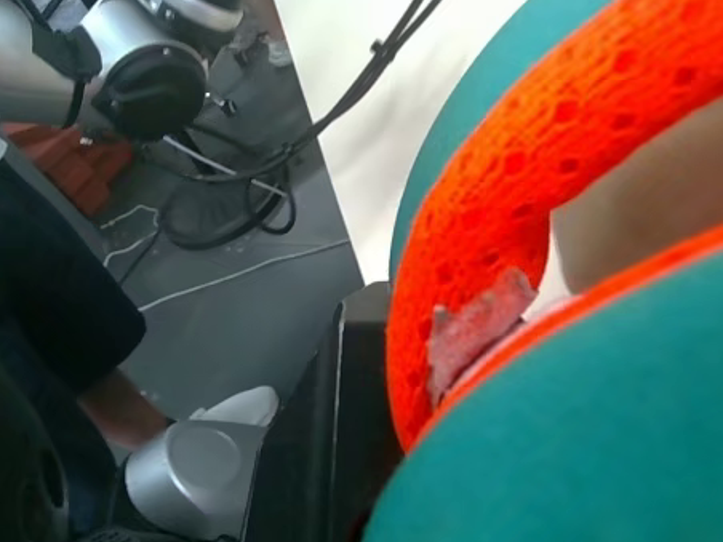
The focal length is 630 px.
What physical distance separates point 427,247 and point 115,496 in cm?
42.7

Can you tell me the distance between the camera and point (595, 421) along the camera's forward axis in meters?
0.050

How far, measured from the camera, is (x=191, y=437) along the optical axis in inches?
17.16

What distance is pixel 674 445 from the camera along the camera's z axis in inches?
1.90

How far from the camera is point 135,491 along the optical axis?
16.15 inches

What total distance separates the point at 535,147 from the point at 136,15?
0.333 metres

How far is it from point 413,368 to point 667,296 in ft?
0.083

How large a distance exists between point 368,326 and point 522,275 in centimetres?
2.0

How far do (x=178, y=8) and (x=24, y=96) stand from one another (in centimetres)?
9.1

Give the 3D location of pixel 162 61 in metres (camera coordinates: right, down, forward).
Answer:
(-0.107, -0.113, 0.338)

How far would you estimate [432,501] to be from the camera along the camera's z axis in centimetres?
5.6

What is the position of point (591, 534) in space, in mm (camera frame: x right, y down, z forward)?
(18, 21, 50)

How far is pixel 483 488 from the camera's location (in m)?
0.053

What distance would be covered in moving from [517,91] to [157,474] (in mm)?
410

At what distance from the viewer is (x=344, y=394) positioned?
0.068 metres

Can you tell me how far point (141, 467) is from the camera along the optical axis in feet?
1.374

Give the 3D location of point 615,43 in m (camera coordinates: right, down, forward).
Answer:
(0.022, -0.020, 0.054)

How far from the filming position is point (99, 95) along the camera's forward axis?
0.338 meters
